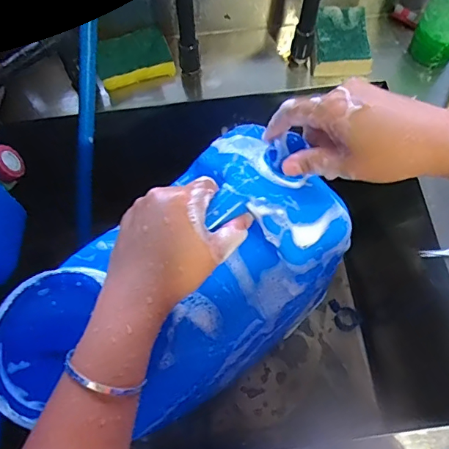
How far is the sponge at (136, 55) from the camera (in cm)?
59.3
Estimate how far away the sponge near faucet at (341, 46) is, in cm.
60.6
